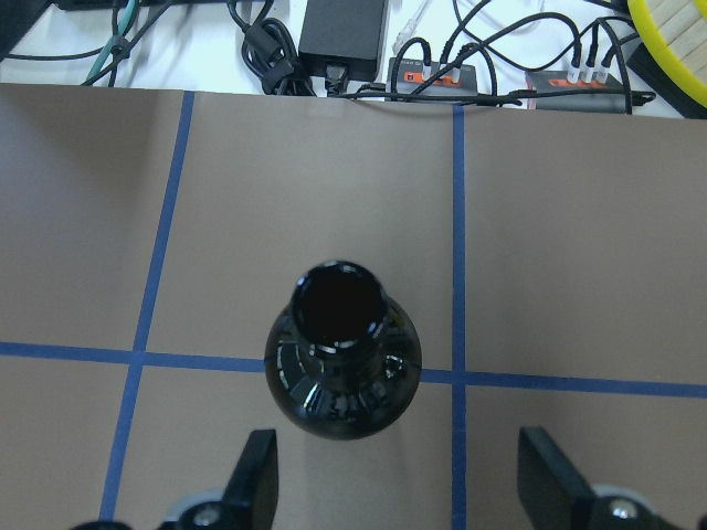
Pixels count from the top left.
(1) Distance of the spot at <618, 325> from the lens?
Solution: 395 mm
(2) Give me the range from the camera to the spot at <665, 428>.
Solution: 370 mm
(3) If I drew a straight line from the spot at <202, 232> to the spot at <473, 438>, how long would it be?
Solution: 263 mm
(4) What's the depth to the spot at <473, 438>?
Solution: 367 mm
